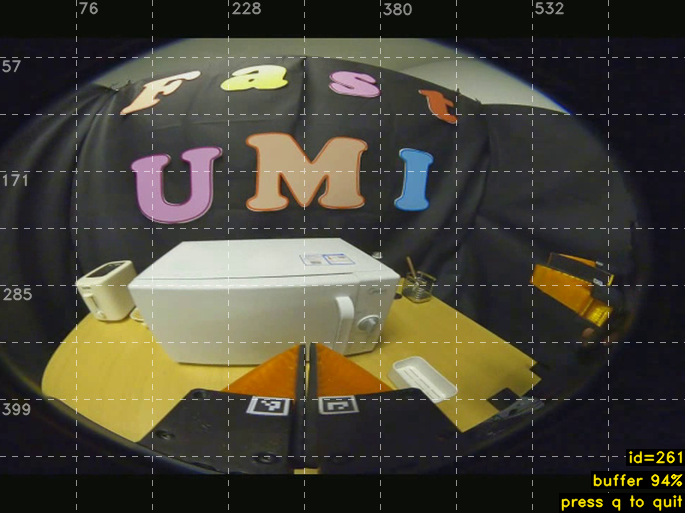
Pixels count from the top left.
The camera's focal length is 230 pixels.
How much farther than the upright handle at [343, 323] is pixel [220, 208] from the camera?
21.7cm
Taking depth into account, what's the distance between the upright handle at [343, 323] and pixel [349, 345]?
9.0cm
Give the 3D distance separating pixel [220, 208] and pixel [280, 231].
19.4cm
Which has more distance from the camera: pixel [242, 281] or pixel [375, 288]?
Pixel [375, 288]
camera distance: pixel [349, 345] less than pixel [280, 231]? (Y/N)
Y
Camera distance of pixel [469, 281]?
76.4cm
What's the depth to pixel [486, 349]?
47.7cm
